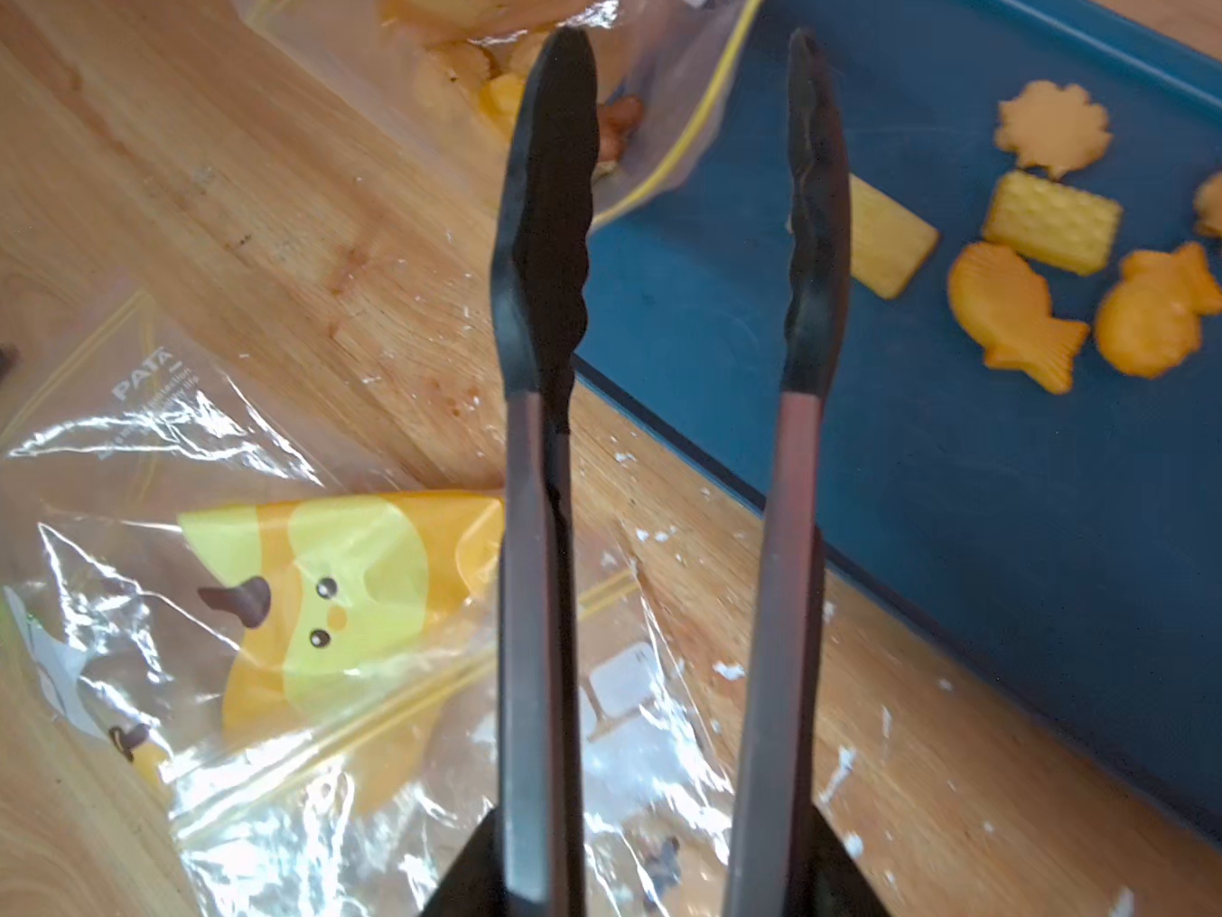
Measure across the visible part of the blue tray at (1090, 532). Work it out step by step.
Actual size ≈ 26.9 cm
Edge pixels: (930, 637), (1213, 63)
Apparent size = √((1213 - 930)² + (637 - 63)²) = 640 px
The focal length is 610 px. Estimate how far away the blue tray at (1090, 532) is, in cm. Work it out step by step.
Depth = focal length · actual size / apparent size = 610 · 26.9 / 640 = 25.6 cm
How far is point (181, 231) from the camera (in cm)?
30.8
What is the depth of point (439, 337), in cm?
28.4
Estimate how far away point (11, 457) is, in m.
0.218
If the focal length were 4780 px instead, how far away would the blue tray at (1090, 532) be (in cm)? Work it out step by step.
Depth = focal length · actual size / apparent size = 4780 · 26.9 / 640 = 200.9 cm
